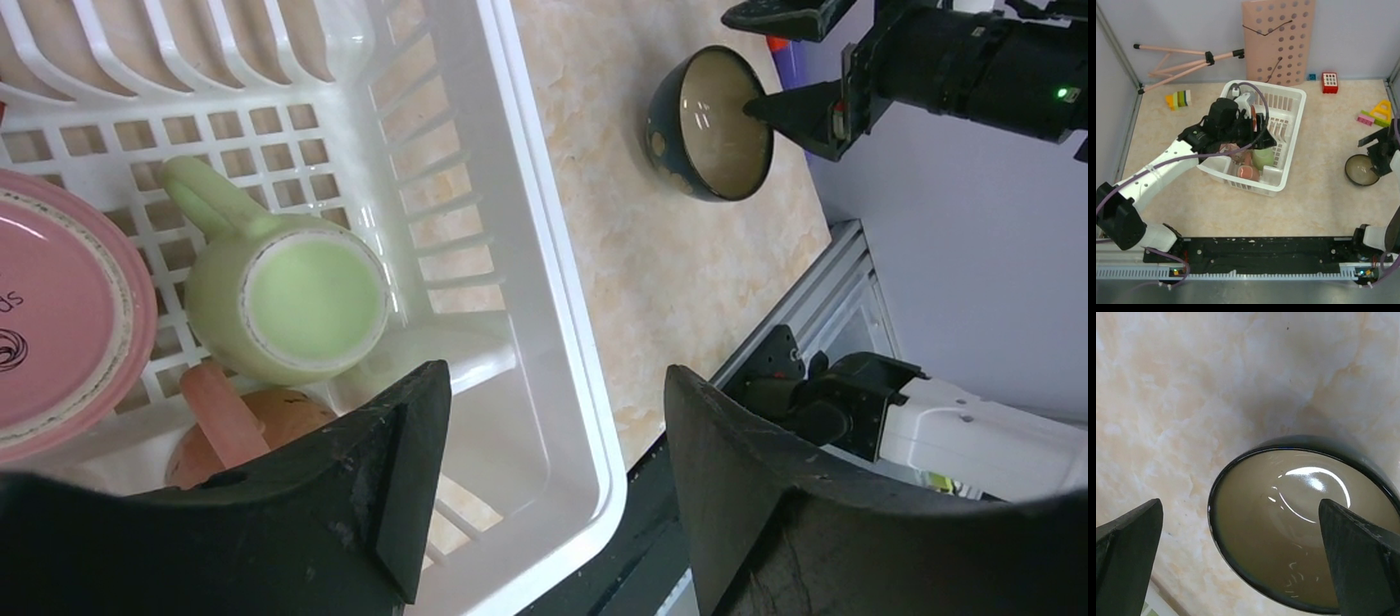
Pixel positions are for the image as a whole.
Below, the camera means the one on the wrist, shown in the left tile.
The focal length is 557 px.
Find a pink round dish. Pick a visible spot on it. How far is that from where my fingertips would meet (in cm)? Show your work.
Where the fingertips would meet: pixel (552, 380), depth ≈ 14.9 cm
Pink round dish: pixel (52, 321), depth ≈ 16.1 cm
Ahead = object depth − fingertip depth = 16.1 − 14.9 = 1.2 cm
Right of the fingertips ≈ -14.8 cm
Down from the fingertips ≈ -1.5 cm
Straight-line distance = √(ahead² + right² + down²) = √(1.2² + (-14.8)² + (-1.5)²) = 14.9 cm
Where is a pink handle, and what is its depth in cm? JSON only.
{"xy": [226, 417], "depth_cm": 19.9}
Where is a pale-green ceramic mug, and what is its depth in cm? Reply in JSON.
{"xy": [288, 289], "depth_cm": 21.2}
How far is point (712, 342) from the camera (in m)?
0.54
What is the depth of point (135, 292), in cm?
17.2
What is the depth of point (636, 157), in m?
0.48
